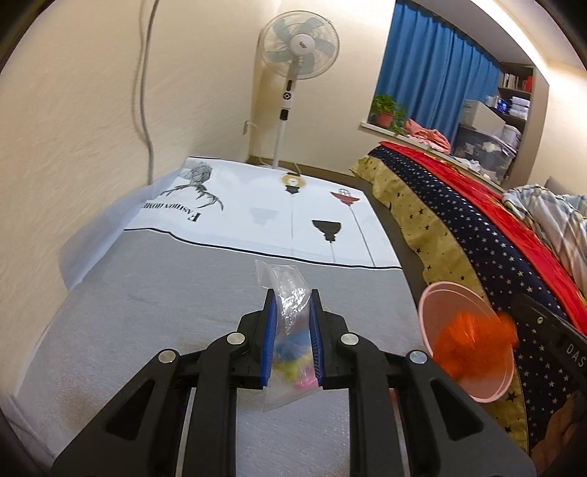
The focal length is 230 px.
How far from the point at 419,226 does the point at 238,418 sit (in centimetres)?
68.1

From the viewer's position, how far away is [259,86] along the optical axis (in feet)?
4.108

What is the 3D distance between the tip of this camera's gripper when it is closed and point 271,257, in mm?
195

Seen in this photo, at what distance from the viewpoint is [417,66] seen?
154.1 cm

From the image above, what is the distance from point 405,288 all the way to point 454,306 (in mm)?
179

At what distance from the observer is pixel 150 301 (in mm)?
213

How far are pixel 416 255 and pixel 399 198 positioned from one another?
0.255 m

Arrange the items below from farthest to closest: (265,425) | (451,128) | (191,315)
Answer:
1. (451,128)
2. (191,315)
3. (265,425)

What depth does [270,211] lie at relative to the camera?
432mm

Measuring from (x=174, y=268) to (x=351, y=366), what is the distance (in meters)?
0.261

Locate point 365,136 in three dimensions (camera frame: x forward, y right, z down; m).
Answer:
(1.471, 0.527, -0.754)

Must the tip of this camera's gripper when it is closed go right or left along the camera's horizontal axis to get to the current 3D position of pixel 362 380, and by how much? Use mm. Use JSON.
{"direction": "right", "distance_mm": 21}

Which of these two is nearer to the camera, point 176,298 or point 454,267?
point 176,298

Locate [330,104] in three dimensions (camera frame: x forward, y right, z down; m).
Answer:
(1.329, 0.249, -0.920)

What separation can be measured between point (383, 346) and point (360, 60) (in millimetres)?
1655

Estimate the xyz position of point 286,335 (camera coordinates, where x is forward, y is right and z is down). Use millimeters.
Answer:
(115, -4, 52)

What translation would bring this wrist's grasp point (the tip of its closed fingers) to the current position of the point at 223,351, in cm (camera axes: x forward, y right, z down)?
(-6.2, -2.4, 0.3)

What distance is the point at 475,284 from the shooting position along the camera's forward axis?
14.75 inches

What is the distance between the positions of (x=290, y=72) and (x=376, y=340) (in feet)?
4.387

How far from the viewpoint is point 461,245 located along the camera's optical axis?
43.9cm

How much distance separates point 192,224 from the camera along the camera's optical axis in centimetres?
34.5

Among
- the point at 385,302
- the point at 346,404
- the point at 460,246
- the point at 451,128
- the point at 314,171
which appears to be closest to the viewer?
the point at 346,404

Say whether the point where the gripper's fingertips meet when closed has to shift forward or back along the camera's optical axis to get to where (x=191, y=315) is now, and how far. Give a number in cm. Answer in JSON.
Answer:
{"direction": "forward", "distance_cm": 8.6}

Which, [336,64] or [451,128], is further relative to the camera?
[451,128]

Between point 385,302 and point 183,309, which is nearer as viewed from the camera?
point 183,309

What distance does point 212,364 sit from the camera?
6.1 centimetres

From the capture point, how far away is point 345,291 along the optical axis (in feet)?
0.963
